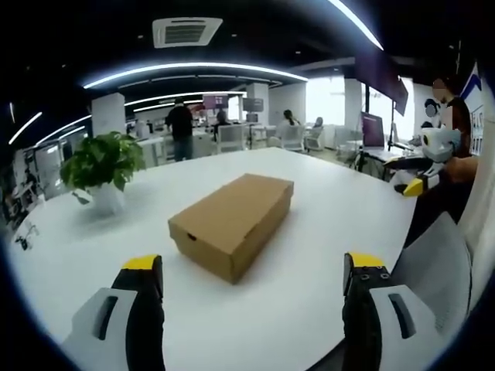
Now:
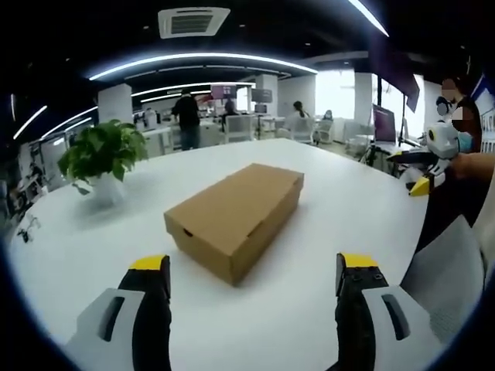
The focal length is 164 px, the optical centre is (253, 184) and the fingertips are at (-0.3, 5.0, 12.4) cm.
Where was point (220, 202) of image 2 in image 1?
[217, 210]
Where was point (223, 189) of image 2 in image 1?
[219, 198]
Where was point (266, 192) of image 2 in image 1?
[259, 200]
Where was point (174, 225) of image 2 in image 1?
[178, 230]
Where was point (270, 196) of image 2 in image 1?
[262, 204]
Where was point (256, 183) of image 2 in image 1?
[249, 192]
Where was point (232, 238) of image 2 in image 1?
[230, 240]
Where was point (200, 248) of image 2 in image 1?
[201, 251]
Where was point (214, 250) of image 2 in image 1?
[216, 250]
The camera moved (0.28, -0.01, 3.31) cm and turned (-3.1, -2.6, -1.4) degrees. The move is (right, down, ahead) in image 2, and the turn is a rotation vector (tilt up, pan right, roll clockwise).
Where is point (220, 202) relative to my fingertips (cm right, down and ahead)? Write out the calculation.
Match in image 1: (217, 210)
Lens distortion: small
With the camera's turn undone = (217, 210) rotated by (3.1, 2.6, 1.4) degrees = (224, 200)
Parallax in x = 224 - 220 = 4 px, too small to triangulate
Depth by eye: about 28.9 cm
Right of the camera: about -6.0 cm
Down from the camera: about 3.2 cm
From the fingertips = (right, down, depth) - fingertips = (-6.0, 3.2, 28.9) - (-0.3, 5.0, 12.4) = (-5.7, -1.8, 16.5) cm
Between the fingers? no
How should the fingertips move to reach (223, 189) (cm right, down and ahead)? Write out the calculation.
Match in image 1: (219, 198)
Lens distortion: small
With the camera's turn undone = (219, 198) rotated by (3.1, 2.6, 1.4) degrees = (227, 188)
Parallax in x = 227 - 223 = 4 px, too small to triangulate
Depth by eye: about 33.1 cm
Right of the camera: about -6.2 cm
Down from the camera: about 1.1 cm
From the fingertips = (right, down, depth) - fingertips = (-6.2, 1.1, 33.1) - (-0.3, 5.0, 12.4) = (-5.9, -3.9, 20.7) cm
Between the fingers? no
